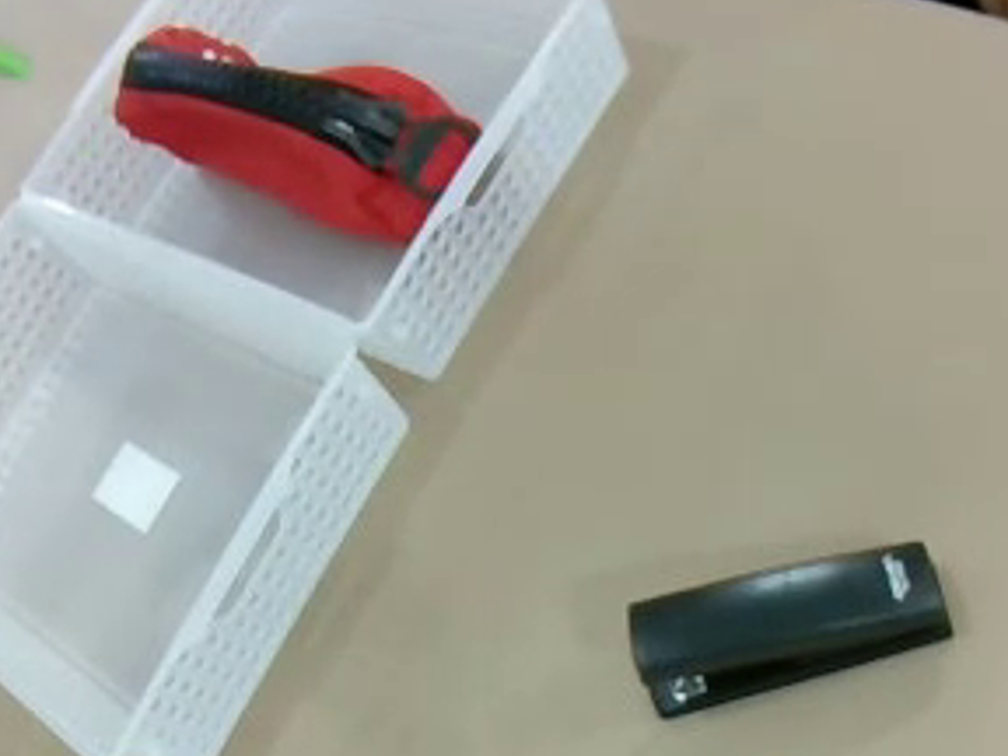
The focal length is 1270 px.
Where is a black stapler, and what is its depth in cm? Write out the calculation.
Position in the image: (715, 645)
Edges: (640, 664), (940, 582)
Apparent span = √((940 - 640)² + (664 - 582)²) = 311 px
Actual span ≈ 11.3 cm
Depth = focal length × actual span / apparent span = 1270 × 11.3 / 311 = 46.1 cm
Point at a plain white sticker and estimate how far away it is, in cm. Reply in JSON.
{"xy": [138, 481], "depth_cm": 65.1}
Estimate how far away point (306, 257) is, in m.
0.66
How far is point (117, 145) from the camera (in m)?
0.69
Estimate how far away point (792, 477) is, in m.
0.51
